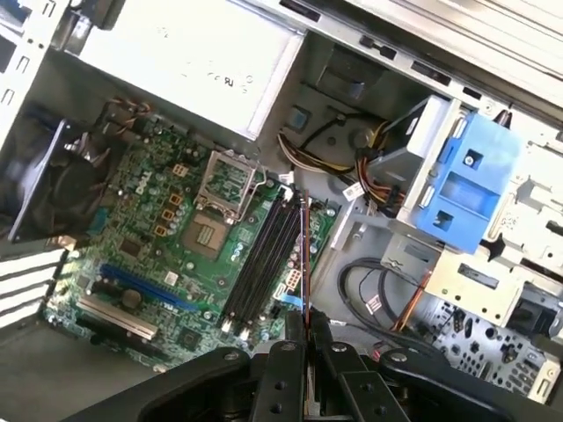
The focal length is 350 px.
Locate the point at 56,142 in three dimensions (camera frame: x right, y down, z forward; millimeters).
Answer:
(-149, -48, 227)

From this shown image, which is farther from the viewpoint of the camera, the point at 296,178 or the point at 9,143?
the point at 296,178

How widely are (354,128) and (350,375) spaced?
1.056 ft

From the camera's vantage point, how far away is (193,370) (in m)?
0.098

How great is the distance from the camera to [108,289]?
14.57 inches

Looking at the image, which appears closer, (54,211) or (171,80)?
(171,80)

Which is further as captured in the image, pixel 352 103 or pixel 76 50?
pixel 352 103

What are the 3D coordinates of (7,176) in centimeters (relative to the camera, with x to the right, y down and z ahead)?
(-18.2, -2.6, 22.7)

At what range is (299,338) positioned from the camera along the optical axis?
0.133m

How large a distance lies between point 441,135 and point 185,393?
0.687 ft

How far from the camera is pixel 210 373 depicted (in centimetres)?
9.7

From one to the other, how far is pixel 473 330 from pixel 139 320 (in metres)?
0.334

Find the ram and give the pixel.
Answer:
(304, 251)

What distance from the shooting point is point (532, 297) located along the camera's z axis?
10.42 inches

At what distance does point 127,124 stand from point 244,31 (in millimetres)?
168

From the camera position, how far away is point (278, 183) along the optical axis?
37.1cm

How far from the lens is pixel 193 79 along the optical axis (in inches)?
8.93

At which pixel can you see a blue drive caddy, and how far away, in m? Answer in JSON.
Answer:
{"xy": [465, 180], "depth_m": 0.221}

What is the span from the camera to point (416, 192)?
0.223m
